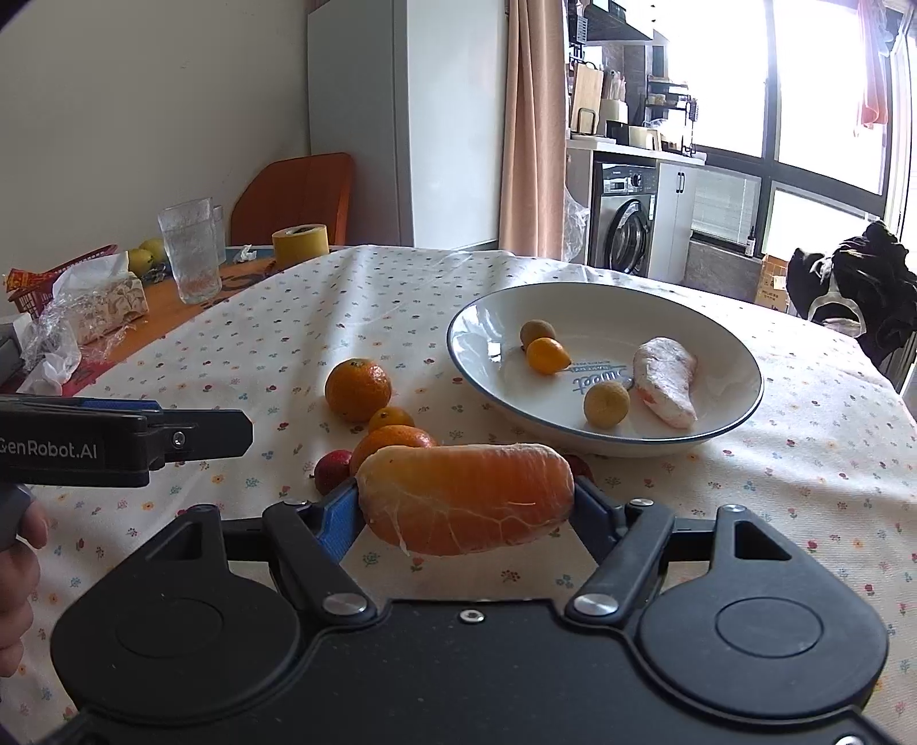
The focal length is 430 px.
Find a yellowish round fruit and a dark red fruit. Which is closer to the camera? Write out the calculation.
Yellowish round fruit: at (606, 404), depth: about 22.7 cm
Dark red fruit: at (332, 469), depth: about 18.9 cm
Compare the depths: 18.9 < 22.7
Closer: dark red fruit
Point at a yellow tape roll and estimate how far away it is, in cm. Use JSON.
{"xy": [297, 244], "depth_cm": 52.1}
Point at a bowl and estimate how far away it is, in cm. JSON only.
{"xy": [600, 324], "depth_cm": 32.9}
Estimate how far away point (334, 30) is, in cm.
90.2
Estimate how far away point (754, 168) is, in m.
1.968
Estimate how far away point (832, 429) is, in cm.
22.6
